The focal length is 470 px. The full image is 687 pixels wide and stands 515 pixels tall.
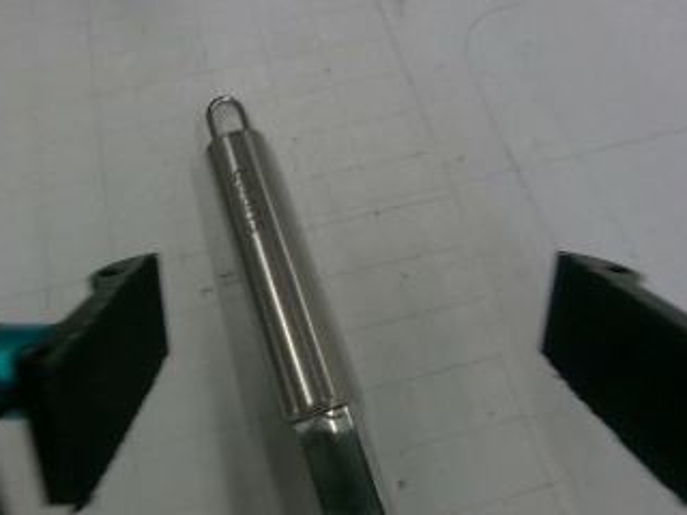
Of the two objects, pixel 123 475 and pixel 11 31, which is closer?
pixel 123 475

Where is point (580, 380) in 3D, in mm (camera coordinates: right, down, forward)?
(45, 23, 92)

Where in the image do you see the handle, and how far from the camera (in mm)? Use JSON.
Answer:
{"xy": [271, 275], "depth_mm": 145}

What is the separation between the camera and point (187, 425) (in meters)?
0.141

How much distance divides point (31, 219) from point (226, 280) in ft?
0.253

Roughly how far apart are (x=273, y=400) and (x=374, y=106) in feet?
0.388

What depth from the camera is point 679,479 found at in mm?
73

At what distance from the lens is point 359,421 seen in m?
0.145

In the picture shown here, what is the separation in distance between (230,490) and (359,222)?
9.7cm

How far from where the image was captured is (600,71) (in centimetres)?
19.9

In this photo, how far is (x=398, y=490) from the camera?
139 mm

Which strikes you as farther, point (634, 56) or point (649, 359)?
point (634, 56)

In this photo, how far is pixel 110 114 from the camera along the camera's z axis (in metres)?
0.179

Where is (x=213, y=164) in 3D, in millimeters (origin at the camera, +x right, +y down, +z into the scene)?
(-46, -33, 163)

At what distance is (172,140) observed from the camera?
0.177 m

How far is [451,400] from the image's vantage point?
0.149 m

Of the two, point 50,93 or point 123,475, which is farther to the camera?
point 50,93

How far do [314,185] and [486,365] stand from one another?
8.6 cm
